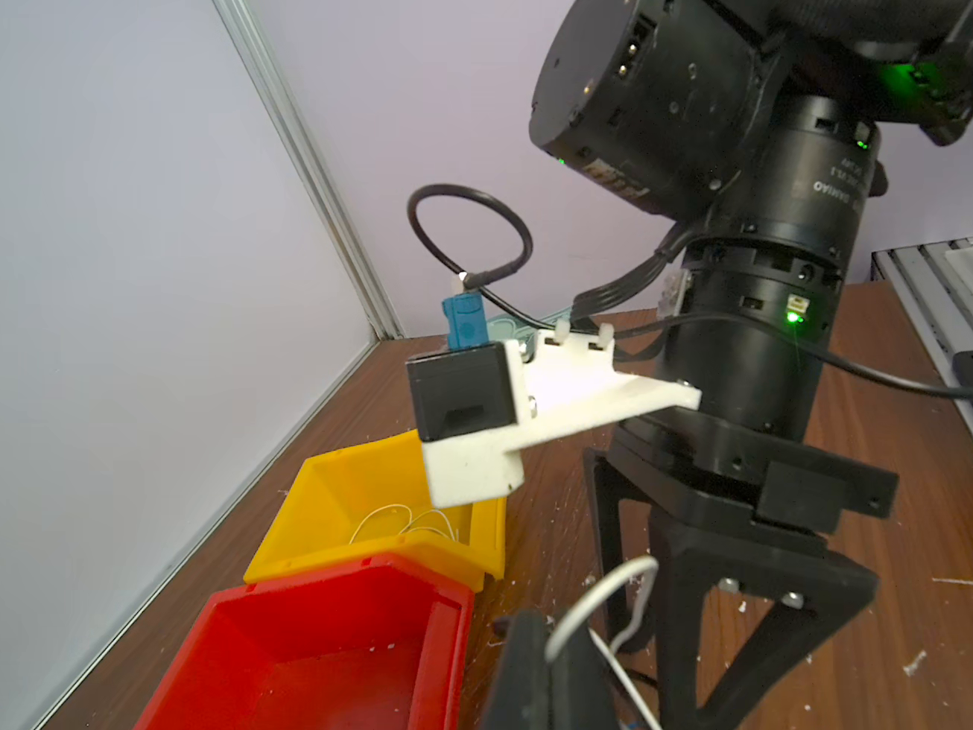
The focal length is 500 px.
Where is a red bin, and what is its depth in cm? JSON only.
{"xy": [321, 656], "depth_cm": 37.9}
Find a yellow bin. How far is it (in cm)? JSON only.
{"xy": [360, 479], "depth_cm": 46.3}
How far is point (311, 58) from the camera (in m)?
0.647
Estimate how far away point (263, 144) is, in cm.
67.5
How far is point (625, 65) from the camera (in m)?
0.125
